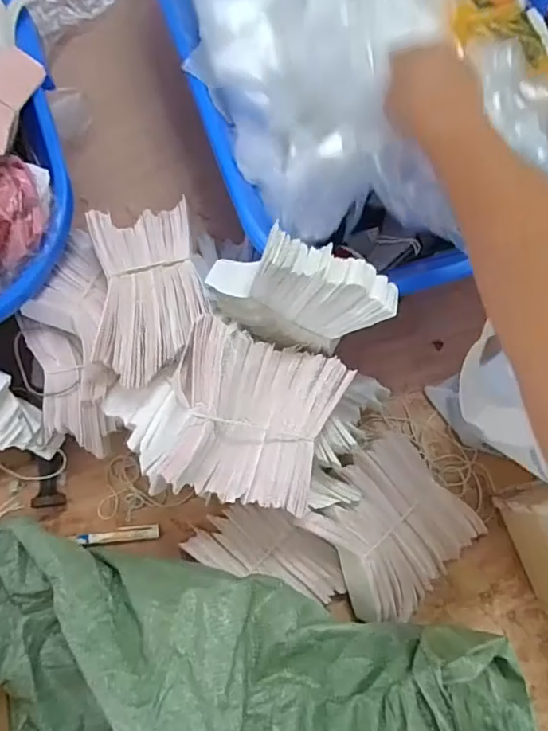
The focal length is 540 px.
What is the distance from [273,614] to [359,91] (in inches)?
18.80

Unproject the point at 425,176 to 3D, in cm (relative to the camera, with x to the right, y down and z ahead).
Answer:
(12.6, -15.7, 44.4)

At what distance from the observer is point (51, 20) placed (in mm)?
691

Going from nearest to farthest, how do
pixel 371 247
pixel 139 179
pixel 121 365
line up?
pixel 121 365
pixel 371 247
pixel 139 179

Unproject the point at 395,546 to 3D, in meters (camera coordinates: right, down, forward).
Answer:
(0.120, 0.180, 0.531)

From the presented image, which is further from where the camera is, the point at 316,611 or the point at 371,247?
the point at 371,247

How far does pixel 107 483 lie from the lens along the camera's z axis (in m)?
0.587

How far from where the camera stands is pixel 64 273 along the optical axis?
1.627 ft

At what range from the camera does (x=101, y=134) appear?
27.25 inches

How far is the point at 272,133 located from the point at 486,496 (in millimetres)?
451

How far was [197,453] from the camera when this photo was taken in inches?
17.04

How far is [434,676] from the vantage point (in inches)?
16.46

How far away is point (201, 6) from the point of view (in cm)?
49.4

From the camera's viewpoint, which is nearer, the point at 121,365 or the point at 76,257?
the point at 121,365

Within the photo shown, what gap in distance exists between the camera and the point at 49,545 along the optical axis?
1.624 ft

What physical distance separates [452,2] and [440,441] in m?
0.450

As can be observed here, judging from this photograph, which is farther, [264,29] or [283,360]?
[264,29]

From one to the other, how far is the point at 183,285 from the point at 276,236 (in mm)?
107

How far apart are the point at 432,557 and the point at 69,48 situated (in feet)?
2.521

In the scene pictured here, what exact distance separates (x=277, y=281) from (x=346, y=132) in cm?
17.6

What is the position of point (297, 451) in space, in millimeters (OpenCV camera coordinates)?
(20, 72, 449)

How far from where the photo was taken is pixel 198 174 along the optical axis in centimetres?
67.2

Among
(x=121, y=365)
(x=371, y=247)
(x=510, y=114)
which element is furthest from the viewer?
(x=371, y=247)
